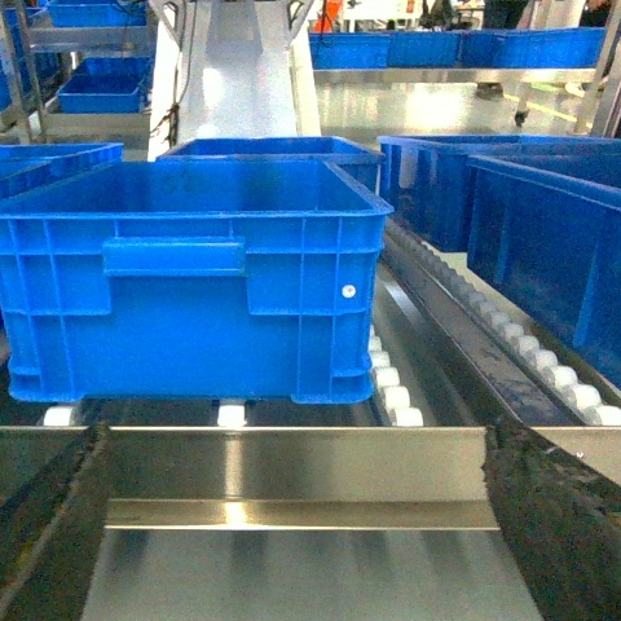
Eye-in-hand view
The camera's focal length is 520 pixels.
whats the distance gripper tips -> the blue crate at (163, 278)
1) 0.73 m
2) 0.47 m
3) 0.31 m
4) 0.20 m
3) 0.31 m

